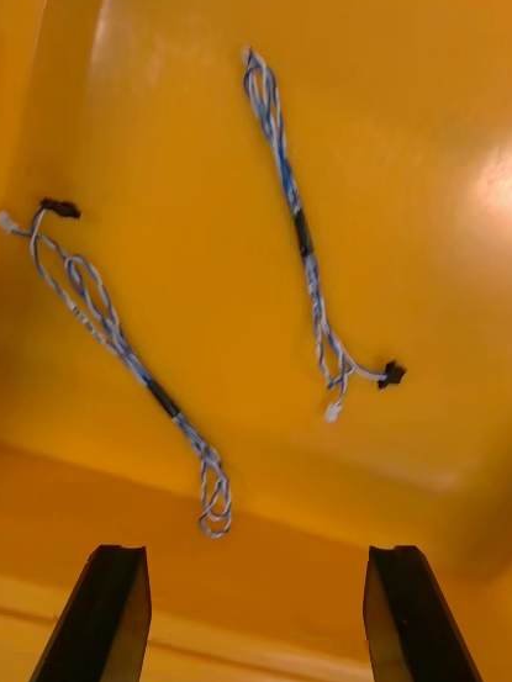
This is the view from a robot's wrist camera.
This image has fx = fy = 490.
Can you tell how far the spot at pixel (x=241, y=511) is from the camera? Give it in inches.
Estimated at 10.0 in.
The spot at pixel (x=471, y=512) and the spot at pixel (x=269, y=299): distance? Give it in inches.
approx 6.4 in
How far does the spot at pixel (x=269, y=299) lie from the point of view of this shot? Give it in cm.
About 21.0 cm.
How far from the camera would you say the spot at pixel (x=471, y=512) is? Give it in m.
Its depth is about 0.261 m.
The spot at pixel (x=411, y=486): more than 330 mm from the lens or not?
No.
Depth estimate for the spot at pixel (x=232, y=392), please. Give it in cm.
About 22.7 cm from the camera.
